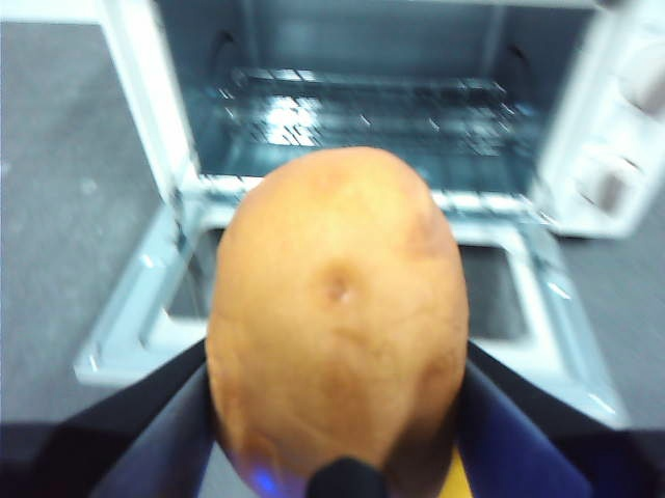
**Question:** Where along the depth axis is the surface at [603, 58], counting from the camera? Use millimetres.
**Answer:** 269

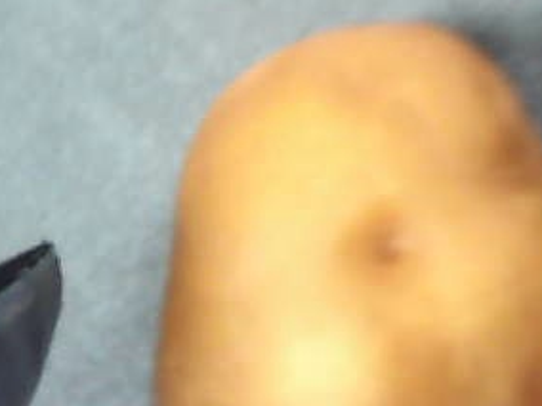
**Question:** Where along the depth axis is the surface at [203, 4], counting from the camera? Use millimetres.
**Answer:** 167

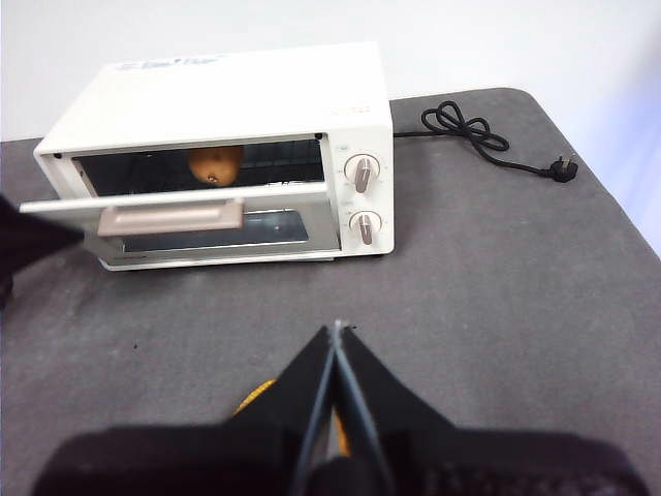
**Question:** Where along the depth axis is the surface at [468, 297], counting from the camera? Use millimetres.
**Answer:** 544

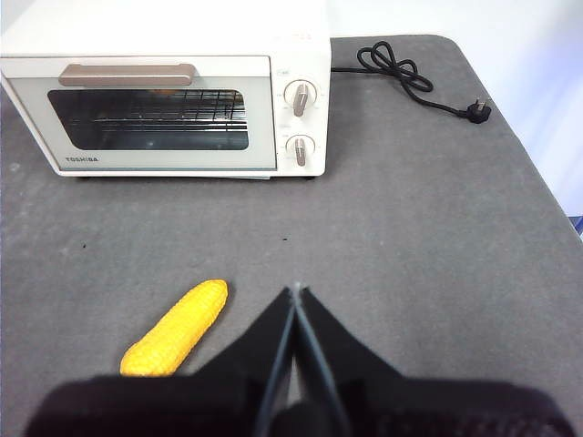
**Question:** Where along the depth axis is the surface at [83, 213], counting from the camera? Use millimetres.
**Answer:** 545

